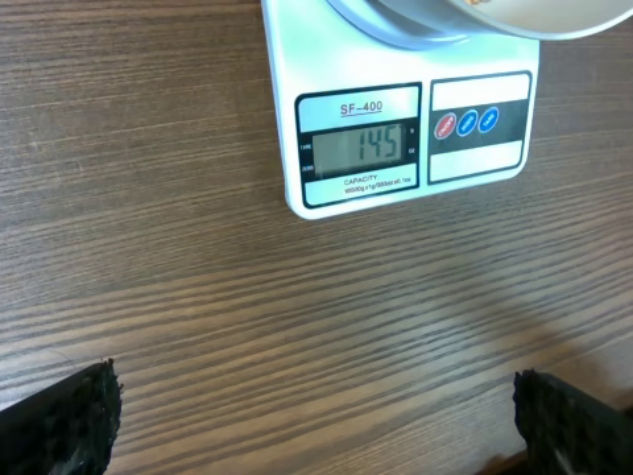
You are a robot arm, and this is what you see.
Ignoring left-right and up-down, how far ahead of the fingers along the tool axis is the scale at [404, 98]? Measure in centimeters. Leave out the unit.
15.2

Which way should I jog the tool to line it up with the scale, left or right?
right

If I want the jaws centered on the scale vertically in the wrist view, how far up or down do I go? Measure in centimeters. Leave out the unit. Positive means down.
-4.0

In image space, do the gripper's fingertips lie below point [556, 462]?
no

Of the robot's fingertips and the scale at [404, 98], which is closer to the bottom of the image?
the robot's fingertips

